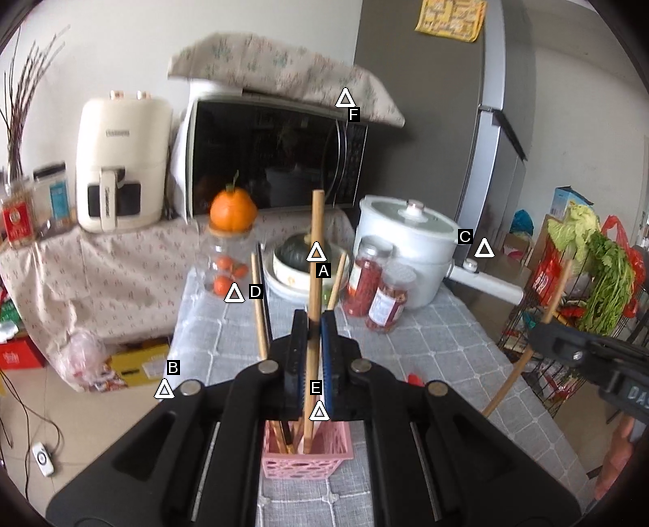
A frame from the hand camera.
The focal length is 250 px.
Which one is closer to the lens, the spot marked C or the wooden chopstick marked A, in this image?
The wooden chopstick marked A
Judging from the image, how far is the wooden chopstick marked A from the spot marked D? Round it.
Approximately 0.36 meters
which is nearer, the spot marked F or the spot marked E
The spot marked E
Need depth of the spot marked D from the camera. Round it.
Approximately 0.45 meters
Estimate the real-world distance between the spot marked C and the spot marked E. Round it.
Approximately 0.85 meters
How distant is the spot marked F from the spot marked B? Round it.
Approximately 0.66 meters
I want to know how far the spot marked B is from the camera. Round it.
Approximately 0.26 meters
